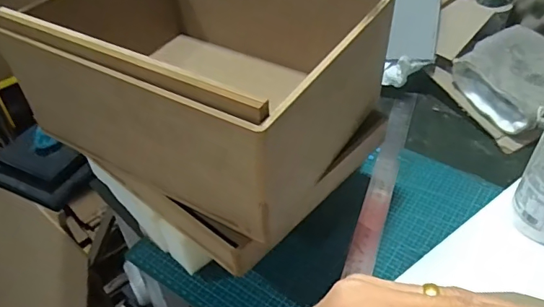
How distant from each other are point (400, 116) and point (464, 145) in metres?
0.088

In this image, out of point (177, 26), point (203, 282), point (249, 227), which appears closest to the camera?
point (249, 227)

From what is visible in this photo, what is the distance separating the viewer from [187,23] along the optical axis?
54.1 centimetres

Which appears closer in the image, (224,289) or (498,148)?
(224,289)

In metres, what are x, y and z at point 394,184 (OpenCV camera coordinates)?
(0.137, 0.035, 0.518)

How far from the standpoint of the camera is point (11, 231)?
3.357ft

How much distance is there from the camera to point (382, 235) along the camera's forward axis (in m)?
0.468

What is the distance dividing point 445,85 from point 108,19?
42.1cm

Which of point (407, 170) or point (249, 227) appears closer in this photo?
point (249, 227)

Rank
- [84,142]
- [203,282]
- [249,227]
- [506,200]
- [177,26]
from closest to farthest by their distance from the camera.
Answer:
[249,227] → [84,142] → [203,282] → [506,200] → [177,26]

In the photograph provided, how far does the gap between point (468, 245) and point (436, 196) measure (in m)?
0.068

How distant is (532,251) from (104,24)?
0.481 meters

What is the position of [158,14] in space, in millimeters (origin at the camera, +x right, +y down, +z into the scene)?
(-125, -152, 514)

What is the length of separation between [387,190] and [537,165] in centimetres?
14.7

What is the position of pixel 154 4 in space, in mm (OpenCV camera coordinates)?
(-127, -159, 504)

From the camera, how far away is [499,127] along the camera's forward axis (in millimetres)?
571

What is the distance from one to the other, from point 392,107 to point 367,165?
11.8 cm

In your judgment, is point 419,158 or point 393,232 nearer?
point 393,232

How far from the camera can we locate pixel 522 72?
1.982 feet

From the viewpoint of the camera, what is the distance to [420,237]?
465mm

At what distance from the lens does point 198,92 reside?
28.3cm

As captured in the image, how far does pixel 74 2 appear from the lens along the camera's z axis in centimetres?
42.5

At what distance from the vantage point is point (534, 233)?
1.503ft
